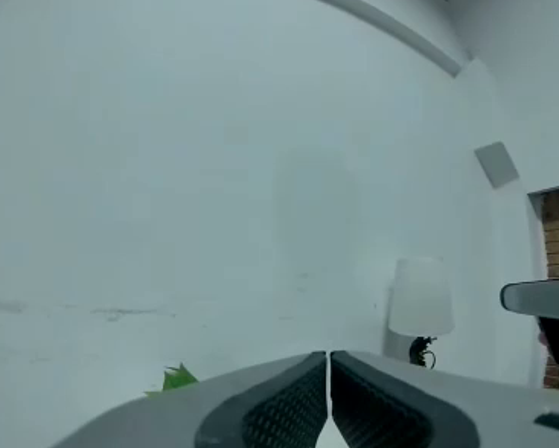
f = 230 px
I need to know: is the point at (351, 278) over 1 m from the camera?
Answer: no
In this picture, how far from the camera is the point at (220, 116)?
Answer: 0.508 m
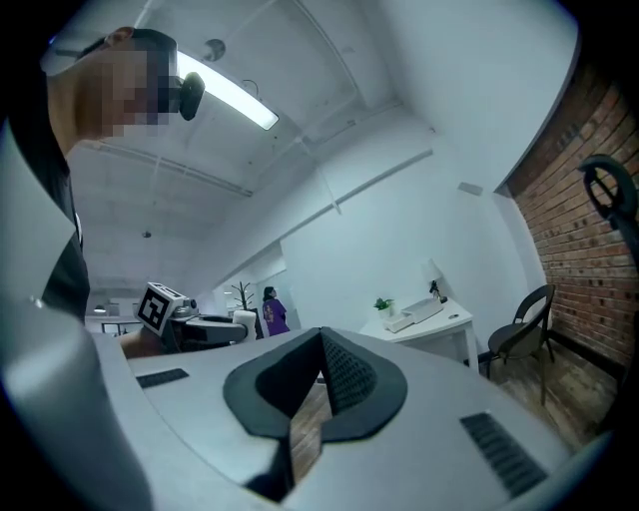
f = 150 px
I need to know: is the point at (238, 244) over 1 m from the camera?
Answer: yes
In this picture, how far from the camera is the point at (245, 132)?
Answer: 1.711 m
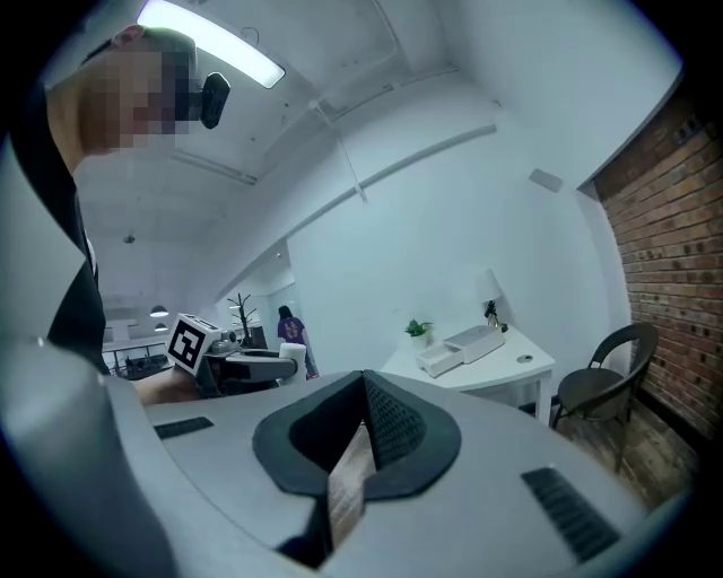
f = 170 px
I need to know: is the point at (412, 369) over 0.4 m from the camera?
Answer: yes
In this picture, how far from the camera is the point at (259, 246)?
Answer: 2.025 m
